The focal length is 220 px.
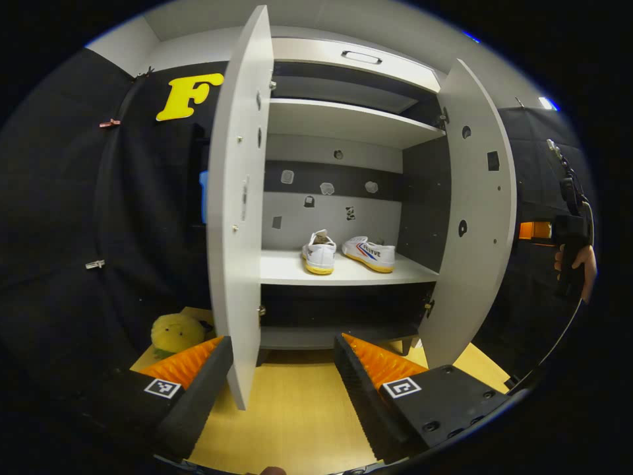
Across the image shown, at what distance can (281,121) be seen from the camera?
52.0 cm

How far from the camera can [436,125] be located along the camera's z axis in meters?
0.456

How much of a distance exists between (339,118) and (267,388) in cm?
82.1

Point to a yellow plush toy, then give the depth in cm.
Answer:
(176, 332), 44.3 cm

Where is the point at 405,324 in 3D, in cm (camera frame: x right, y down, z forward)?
(27.9, 29.0, 54.3)

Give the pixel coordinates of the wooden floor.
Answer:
(289,422)

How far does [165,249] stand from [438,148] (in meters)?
1.054

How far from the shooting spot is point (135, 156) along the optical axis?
575 mm

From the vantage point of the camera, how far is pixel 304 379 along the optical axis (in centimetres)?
44.1

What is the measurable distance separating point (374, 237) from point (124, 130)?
119.9 cm

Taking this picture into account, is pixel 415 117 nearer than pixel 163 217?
Yes

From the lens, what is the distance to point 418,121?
1.778 feet

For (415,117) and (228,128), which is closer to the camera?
(228,128)

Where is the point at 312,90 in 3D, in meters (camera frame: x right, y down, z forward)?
(0.013, -0.561, 0.550)

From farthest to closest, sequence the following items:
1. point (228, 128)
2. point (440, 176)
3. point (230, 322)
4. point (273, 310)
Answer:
point (273, 310)
point (440, 176)
point (230, 322)
point (228, 128)

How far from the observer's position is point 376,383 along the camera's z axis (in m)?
0.082

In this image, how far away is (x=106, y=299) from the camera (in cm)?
53.8

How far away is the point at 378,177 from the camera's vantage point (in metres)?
0.708

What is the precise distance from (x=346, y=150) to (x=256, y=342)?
0.698 m
